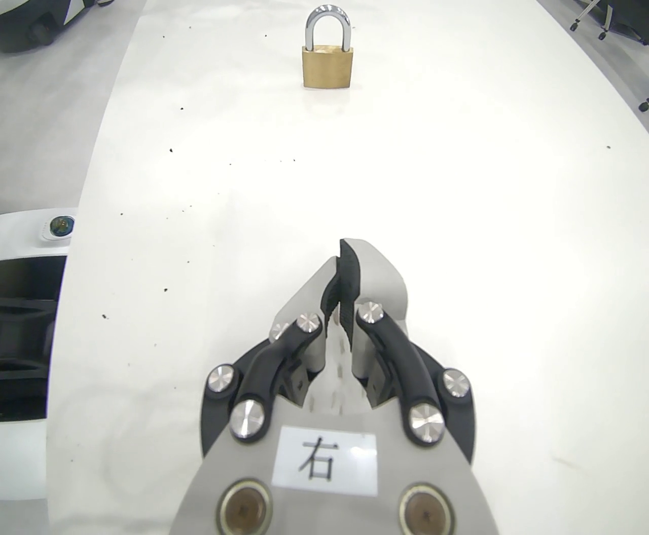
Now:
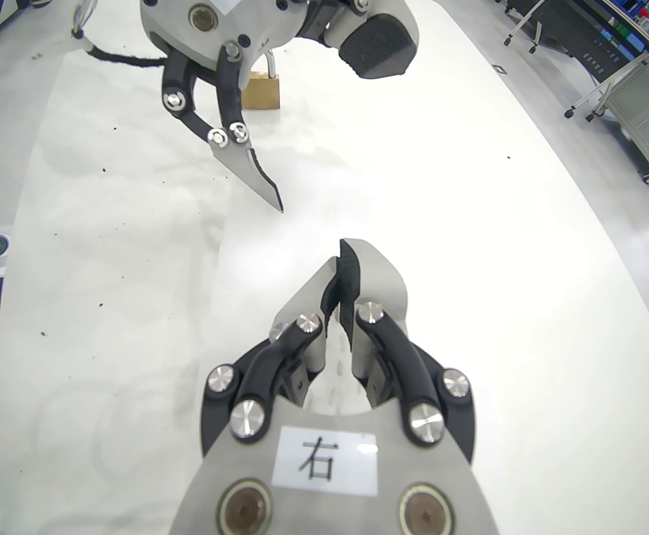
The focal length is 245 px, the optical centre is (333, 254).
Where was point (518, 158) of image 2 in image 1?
[620, 148]
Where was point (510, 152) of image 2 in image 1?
[611, 141]
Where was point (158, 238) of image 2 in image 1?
[223, 222]
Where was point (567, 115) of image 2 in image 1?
[641, 109]
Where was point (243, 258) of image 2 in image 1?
[311, 247]
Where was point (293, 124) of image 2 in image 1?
[364, 103]
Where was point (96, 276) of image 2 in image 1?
[160, 259]
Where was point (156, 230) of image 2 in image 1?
[222, 214]
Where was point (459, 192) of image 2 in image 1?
[556, 183]
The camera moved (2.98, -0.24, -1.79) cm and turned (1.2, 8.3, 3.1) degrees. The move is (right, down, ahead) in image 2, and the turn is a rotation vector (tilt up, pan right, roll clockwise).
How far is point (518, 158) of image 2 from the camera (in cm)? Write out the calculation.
Same point in image 1: (620, 148)
Lens distortion: too large to triangulate
Depth by eye ≈ 29.9 cm
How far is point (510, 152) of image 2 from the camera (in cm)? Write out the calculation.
Same point in image 1: (611, 141)
Lens distortion: too large to triangulate
Depth by eye ≈ 30.0 cm
